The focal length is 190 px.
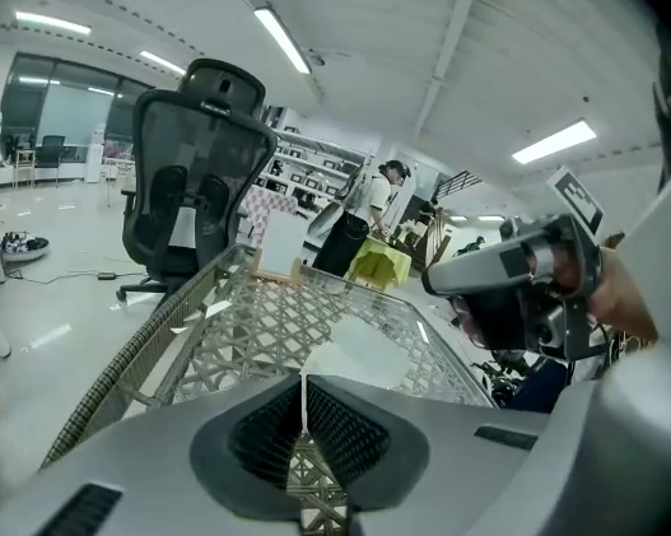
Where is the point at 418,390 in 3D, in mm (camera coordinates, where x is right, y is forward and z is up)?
(147, 286, -205)

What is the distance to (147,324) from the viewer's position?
0.147 meters

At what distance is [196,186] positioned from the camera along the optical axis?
0.599 meters

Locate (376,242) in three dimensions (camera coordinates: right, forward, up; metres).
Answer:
(0.414, 1.950, 0.259)

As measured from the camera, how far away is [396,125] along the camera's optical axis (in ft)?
10.538

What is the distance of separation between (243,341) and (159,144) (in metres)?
0.716

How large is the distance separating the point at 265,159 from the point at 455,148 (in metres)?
3.928

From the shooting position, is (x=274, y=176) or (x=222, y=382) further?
(x=274, y=176)

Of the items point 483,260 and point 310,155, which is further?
point 310,155

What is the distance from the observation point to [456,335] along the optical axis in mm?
2681

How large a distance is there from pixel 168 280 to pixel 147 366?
2.337ft

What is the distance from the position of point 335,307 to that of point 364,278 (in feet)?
6.281

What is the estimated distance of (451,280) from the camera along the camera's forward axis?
13.2 cm

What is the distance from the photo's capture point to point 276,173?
3.477m

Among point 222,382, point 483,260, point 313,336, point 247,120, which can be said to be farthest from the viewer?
point 247,120

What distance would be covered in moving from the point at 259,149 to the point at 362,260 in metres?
1.719

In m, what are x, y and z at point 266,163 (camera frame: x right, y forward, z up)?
(-0.262, 0.684, 0.422)

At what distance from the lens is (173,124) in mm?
404

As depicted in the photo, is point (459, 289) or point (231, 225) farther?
point (231, 225)

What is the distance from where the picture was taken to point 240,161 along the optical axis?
0.624m

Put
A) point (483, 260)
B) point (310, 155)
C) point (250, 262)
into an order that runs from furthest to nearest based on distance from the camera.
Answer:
point (310, 155) → point (250, 262) → point (483, 260)

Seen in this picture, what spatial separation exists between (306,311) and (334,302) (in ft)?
0.342

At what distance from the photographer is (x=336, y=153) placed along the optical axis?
126.16 inches
